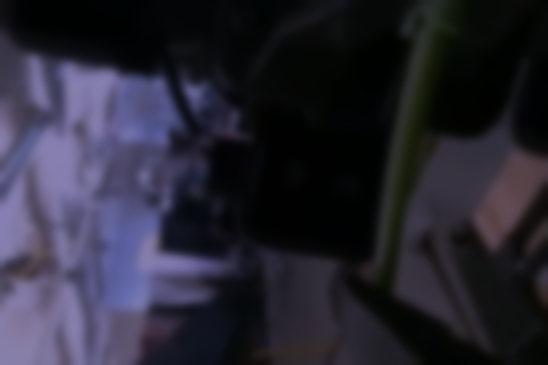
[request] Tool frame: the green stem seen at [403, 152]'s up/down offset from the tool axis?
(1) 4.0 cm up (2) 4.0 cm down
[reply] 1
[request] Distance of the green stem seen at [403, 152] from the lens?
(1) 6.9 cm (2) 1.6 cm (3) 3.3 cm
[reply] 1
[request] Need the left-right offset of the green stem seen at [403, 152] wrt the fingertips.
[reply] 1.1 cm to the right.
